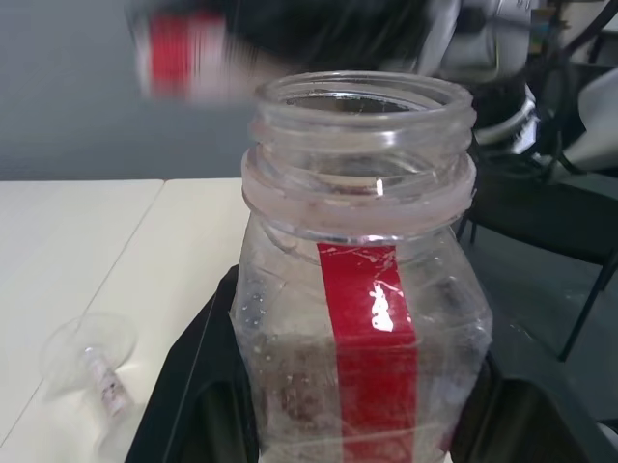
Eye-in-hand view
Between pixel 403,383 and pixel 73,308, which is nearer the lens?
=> Pixel 403,383.
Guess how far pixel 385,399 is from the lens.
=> ~61 millimetres.
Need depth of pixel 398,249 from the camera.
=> ~62 millimetres.
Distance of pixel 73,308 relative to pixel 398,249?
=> ~408 millimetres.
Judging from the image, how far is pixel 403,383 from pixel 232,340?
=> ~29 millimetres.
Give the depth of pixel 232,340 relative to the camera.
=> ~65 millimetres.
